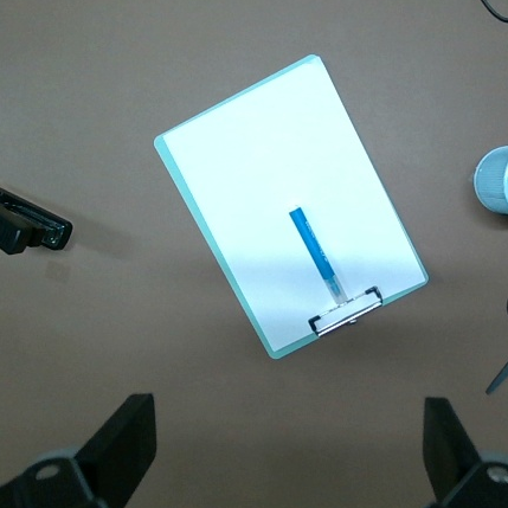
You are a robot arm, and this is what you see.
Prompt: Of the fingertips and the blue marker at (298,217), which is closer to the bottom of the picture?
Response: The fingertips.

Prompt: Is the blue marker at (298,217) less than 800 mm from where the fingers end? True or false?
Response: True.

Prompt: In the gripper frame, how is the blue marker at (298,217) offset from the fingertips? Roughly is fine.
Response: Left by 2 cm, up by 4 cm, forward by 40 cm.

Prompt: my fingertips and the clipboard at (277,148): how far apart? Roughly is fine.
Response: 42 cm.

